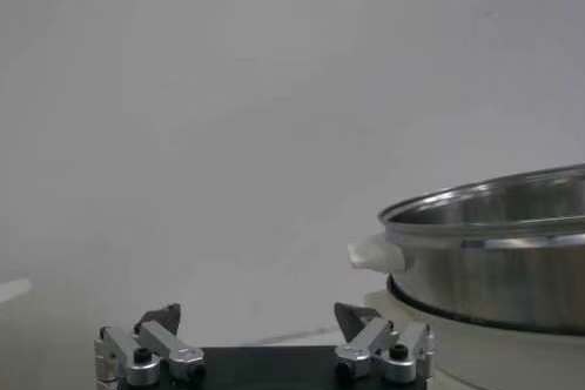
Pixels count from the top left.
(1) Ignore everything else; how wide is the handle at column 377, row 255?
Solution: The real-world width of the handle at column 377, row 255 is close to 4 cm.
